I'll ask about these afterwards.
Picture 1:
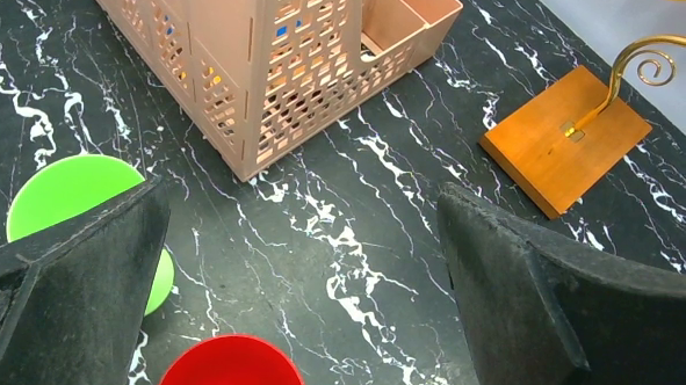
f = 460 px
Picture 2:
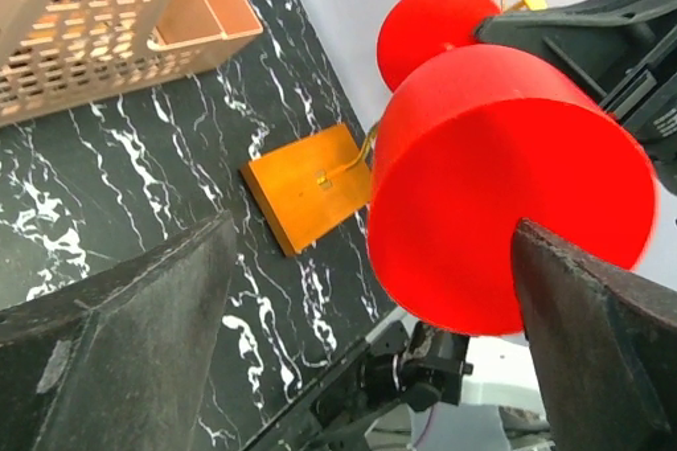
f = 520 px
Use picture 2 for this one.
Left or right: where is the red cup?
right

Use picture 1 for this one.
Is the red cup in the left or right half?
left

